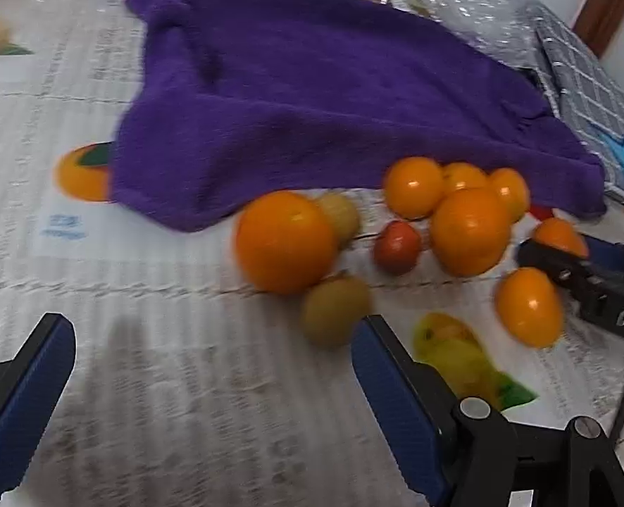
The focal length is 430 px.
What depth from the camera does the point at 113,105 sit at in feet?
0.673

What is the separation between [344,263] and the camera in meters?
0.194

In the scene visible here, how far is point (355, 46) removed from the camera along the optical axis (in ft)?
1.137

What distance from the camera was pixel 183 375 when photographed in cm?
13.7

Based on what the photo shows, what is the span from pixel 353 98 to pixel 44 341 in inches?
9.85

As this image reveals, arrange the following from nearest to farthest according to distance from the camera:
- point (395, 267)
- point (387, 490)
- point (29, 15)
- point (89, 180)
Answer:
1. point (387, 490)
2. point (89, 180)
3. point (395, 267)
4. point (29, 15)

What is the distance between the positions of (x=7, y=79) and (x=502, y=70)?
1.405 feet

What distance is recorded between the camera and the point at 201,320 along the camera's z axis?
5.99 inches

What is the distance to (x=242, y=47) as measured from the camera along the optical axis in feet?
0.922

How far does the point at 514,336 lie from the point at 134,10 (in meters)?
0.339

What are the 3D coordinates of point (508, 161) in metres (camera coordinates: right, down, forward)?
(0.127, -0.053, 0.251)

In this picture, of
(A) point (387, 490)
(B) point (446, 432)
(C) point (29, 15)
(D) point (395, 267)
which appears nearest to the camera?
(B) point (446, 432)

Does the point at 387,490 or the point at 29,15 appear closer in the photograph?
the point at 387,490

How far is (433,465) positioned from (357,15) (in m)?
0.378

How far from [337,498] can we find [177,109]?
16.4cm

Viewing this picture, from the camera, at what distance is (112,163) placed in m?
0.175

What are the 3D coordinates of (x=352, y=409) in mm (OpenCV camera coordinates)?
(17, 56, 150)

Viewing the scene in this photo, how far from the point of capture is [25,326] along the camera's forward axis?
0.124 meters

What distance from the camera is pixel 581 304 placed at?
0.193 m

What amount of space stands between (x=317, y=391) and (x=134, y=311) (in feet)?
0.234

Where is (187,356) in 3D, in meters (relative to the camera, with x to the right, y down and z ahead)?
(-0.041, 0.036, 0.142)

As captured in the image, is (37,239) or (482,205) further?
(482,205)

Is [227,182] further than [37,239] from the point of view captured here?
Yes
